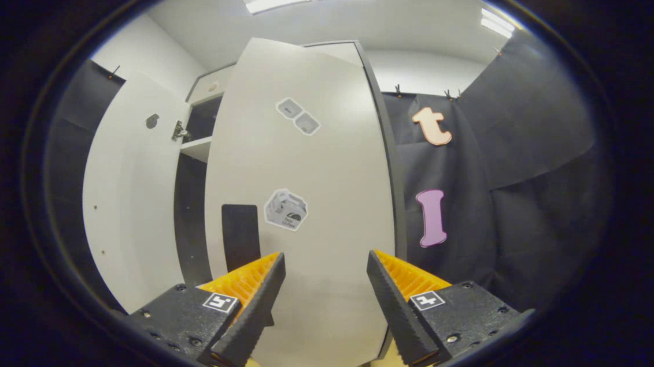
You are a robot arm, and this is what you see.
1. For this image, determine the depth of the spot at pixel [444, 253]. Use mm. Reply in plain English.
About 704 mm.
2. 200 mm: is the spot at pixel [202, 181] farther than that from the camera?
yes
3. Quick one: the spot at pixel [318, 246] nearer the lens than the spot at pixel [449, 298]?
no
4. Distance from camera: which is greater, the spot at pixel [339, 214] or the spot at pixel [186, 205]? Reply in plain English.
The farther one is the spot at pixel [186, 205].
